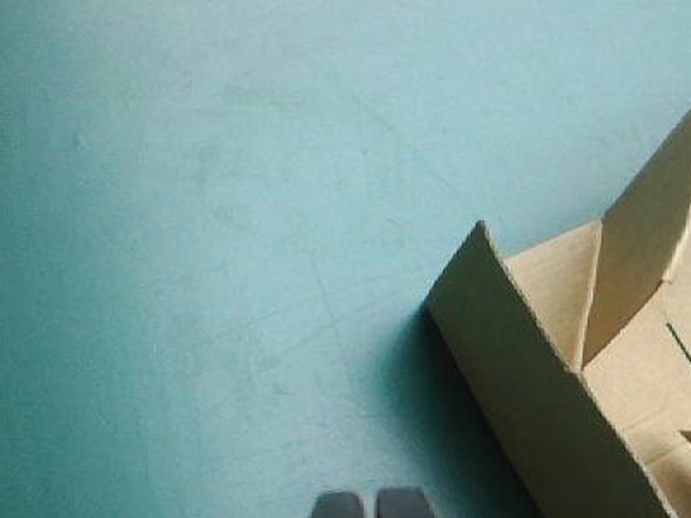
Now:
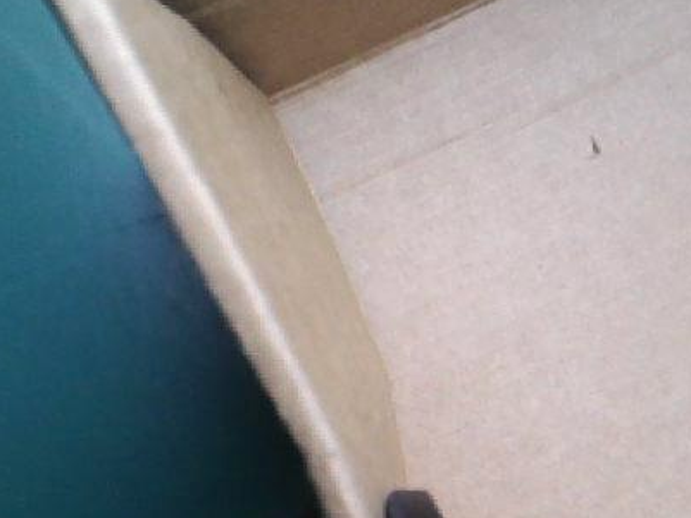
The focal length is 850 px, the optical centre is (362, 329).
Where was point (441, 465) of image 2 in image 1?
[639, 379]
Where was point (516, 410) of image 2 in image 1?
[672, 355]
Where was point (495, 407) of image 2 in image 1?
[662, 353]
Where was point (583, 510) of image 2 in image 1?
out of view
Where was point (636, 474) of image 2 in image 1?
out of view
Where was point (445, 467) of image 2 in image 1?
[641, 380]
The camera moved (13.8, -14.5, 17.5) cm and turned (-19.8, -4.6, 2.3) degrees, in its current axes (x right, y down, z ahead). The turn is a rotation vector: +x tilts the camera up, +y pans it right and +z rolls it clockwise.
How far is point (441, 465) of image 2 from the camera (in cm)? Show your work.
In image 1: (639, 379)
Lens distortion: small
With the camera's turn undone = (639, 379) rotated by (19.8, 4.6, -2.3) degrees = (727, 61)
Shift in y = 61 − 465 = -404 px
Pixels from centre = 61 − 329 = -268 px
Depth = (focal length × move down − pixels from centre × move ahead) / shift = (850 × (-14.5) − (-268) × 17.5) / (-404) = (-12325 − (-4690)) / (-404) = -7635 / (-404) = 18.9 cm
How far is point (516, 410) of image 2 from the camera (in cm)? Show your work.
In image 1: (672, 355)
Lens distortion: small
With the camera's turn undone = (672, 355) rotated by (19.8, 4.6, -2.3) degrees = (767, 32)
Shift in y = 32 − 410 = -378 px
Pixels from centre = 32 − 329 = -297 px
Depth = (focal length × move down − pixels from centre × move ahead) / shift = (850 × (-14.5) − (-297) × 17.5) / (-378) = (-12325 − (-5197.5)) / (-378) = -7127.5 / (-378) = 18.9 cm
